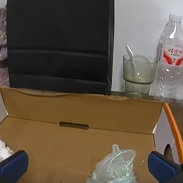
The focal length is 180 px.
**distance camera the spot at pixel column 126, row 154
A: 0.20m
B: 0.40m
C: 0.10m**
A

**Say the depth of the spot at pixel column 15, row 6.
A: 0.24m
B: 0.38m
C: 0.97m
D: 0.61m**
B

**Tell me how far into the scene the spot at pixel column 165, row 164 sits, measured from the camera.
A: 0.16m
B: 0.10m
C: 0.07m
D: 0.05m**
B

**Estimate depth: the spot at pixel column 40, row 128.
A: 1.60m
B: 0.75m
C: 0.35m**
C

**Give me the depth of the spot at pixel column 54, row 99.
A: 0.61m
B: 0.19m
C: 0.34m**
C

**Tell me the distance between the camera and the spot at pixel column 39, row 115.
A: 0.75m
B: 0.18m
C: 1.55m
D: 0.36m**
D

